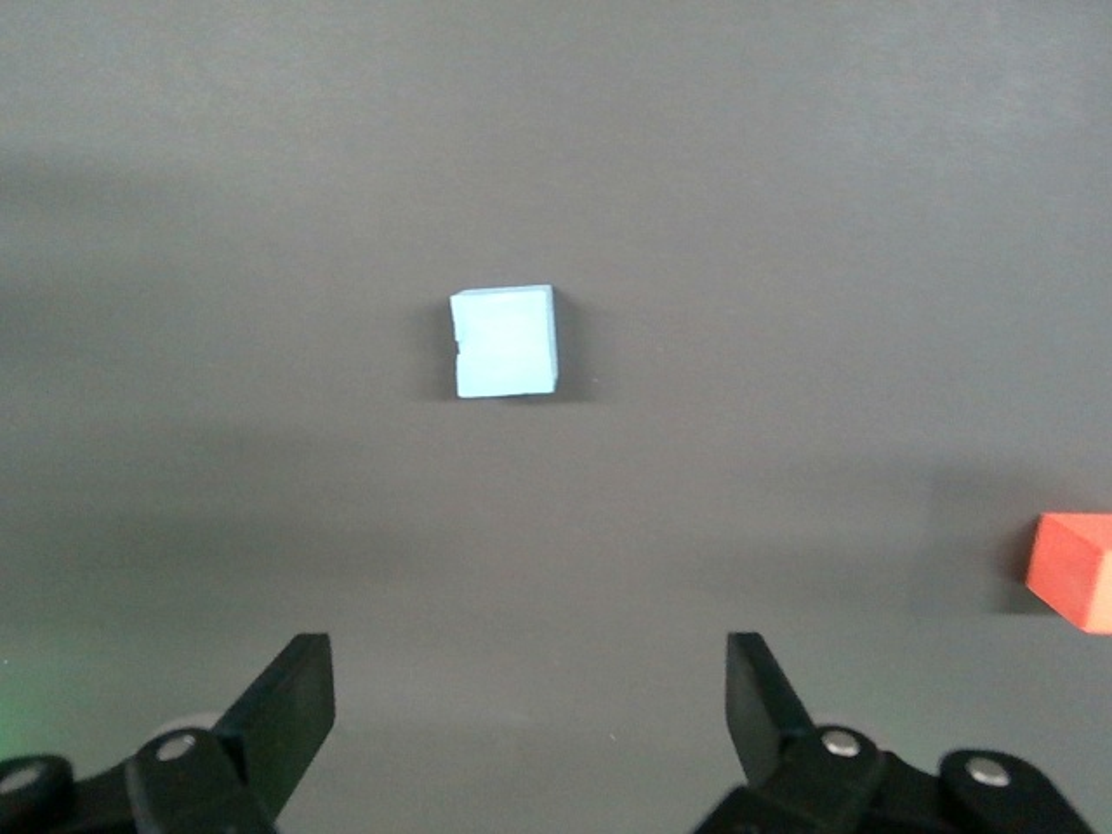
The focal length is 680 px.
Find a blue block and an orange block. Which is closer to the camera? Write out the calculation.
Blue block: at (504, 339), depth ~ 40.1 cm
Orange block: at (1072, 565), depth ~ 46.5 cm
Depths: 40.1 < 46.5
Answer: blue block
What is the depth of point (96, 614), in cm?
50.7
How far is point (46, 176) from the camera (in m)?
0.427
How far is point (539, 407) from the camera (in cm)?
46.9
